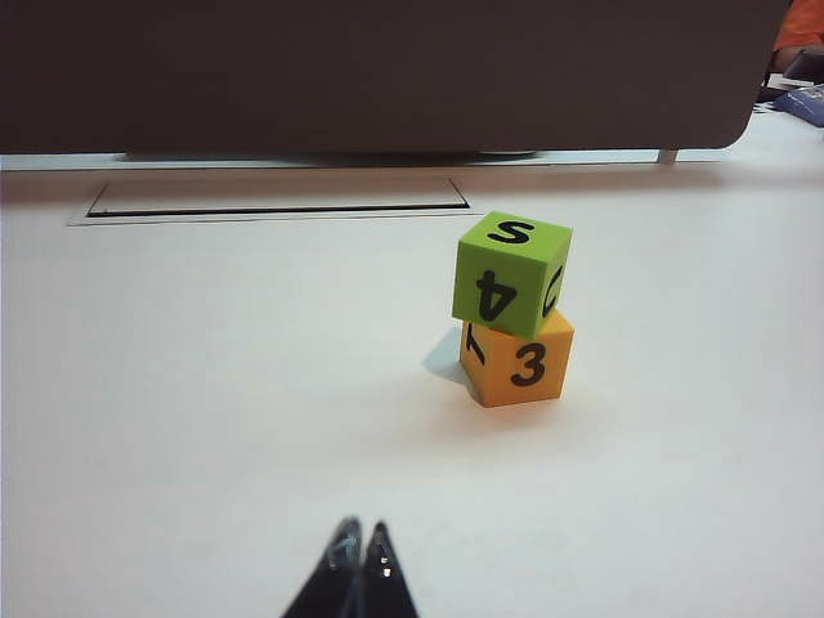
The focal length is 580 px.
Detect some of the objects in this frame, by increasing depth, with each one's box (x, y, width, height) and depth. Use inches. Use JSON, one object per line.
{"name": "green cube", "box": [452, 211, 120, 128], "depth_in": 12.3}
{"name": "orange cube", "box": [460, 309, 114, 98], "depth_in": 13.4}
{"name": "black monitor", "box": [0, 0, 787, 154], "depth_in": 23.9}

